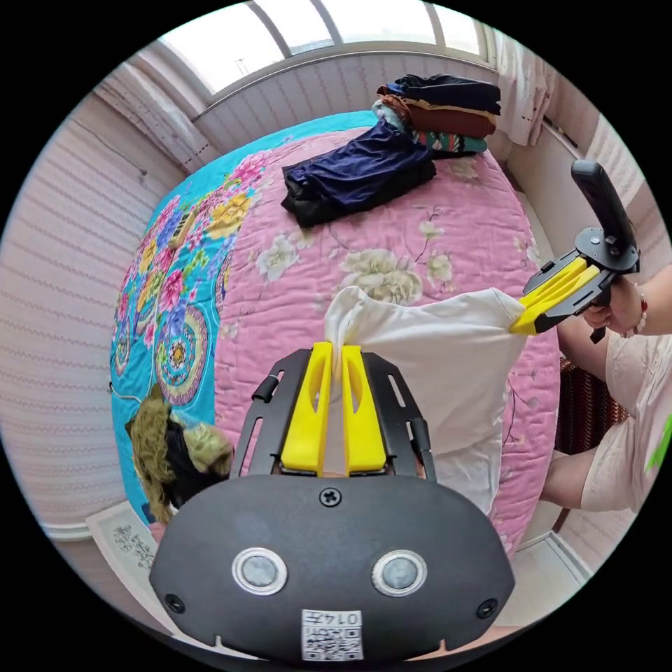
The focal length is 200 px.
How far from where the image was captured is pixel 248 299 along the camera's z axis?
15.08 inches

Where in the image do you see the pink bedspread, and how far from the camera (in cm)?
(391, 232), 33.2 cm

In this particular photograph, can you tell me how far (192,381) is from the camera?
0.395 m

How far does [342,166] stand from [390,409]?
477 mm

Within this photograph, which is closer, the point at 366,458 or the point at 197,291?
the point at 366,458

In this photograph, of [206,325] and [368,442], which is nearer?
[368,442]

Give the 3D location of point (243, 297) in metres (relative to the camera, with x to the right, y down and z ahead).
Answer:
(-0.204, -0.097, 0.387)

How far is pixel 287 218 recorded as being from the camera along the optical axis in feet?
1.283

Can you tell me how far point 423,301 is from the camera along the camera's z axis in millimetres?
302

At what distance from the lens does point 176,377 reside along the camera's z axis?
0.409 metres

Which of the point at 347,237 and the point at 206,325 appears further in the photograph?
the point at 206,325

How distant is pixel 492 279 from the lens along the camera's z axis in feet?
0.898

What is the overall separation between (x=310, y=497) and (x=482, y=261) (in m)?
0.402

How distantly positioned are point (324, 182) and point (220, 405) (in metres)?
0.513

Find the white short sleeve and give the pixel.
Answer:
[447,350]

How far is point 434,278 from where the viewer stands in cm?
29.9

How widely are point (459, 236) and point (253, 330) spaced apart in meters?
0.436

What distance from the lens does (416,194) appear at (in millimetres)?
330

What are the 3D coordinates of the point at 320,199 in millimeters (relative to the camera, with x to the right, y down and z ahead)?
(-37, -286, 330)
